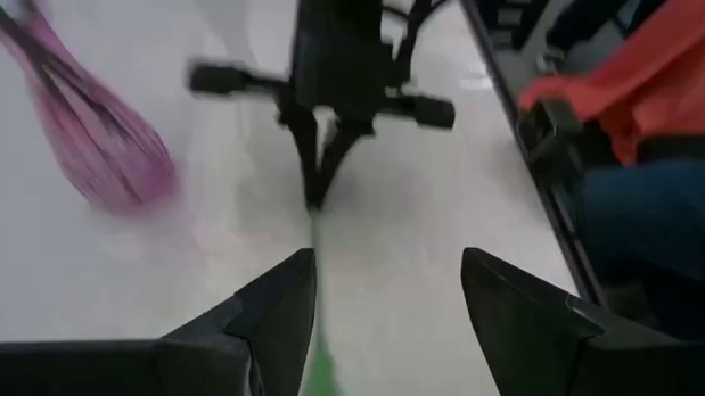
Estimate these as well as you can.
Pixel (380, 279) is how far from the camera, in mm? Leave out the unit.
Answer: 267
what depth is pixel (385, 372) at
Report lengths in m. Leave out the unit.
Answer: 0.231
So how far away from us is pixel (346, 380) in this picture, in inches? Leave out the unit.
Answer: 8.9
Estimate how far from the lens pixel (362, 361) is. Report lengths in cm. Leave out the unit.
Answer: 23.4
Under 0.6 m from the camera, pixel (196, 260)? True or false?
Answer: True.
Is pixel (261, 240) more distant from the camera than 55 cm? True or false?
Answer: False.
